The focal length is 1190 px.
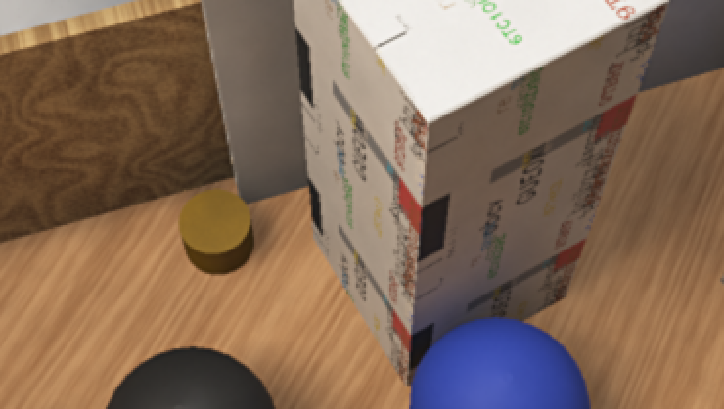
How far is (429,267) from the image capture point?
0.396 metres

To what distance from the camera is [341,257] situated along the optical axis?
1.600 ft

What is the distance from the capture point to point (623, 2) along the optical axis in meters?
0.328

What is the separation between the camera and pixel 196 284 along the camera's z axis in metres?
0.513

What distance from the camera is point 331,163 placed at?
16.84 inches

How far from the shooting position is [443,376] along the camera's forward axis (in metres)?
0.433
